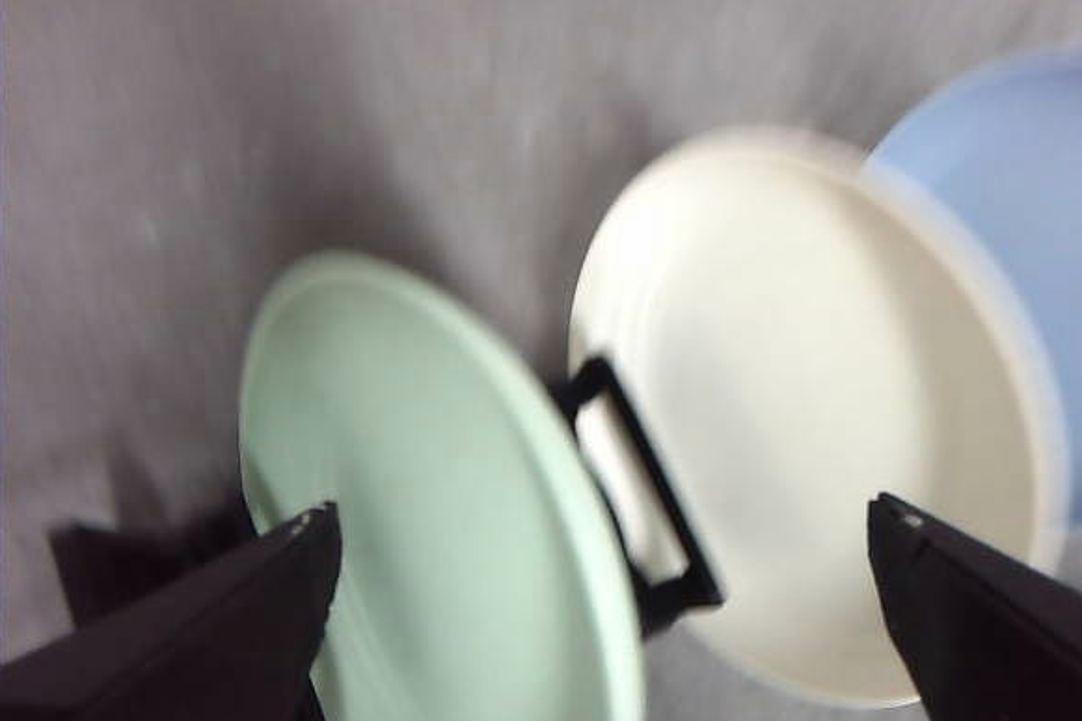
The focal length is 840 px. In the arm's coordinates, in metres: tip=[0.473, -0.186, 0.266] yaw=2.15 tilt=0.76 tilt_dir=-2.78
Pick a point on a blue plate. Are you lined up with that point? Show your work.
Blue plate: pixel (1058, 153)
Spot straight below the gripper: (530, 598)
Error right in the image ≈ 0.218 m
Error up in the image ≈ 0.184 m
Image right, in the arm's axes = (cos(yaw), sin(yaw)) = (cos(2.15), sin(2.15)) = (-0.547, 0.837)
Image up, in the arm's axes = (-sin(yaw), cos(yaw)) = (-0.837, -0.547)
Move = error right × image right + error up × image up = 0.218 × (-0.547, 0.837) + 0.184 × (-0.837, -0.547) = (-0.273, 0.082) m
New position = tip + move = (0.473, -0.186) + (-0.273, 0.082) = (0.200, -0.104) m
Distance to move = √((-0.273)² + 0.082²) = 0.285 m
Lined up (within 0.02 m)? 0.285 ≥ 0.02, so no
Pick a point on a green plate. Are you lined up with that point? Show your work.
Green plate: pixel (477, 675)
Spot straight below the gripper: (530, 598)
Error right in the image ≈ -0.011 m
Error up in the image ≈ -0.018 m
Image right, in the arm's axes = (cos(yaw), sin(yaw)) = (cos(2.15), sin(2.15)) = (-0.547, 0.837)
Image up, in the arm's axes = (-sin(yaw), cos(yaw)) = (-0.837, -0.547)
Move = error right × image right + error up × image up = -0.011 × (-0.547, 0.837) + (-0.018) × (-0.837, -0.547) = (0.021, 0.001) m
New position = tip + move = (0.473, -0.186) + (0.021, 0.001) = (0.494, -0.185) m
Distance to move = √(0.021² + 0.001²) = 0.021 m
Lined up (within 0.02 m)? 0.021 ≥ 0.02, so no
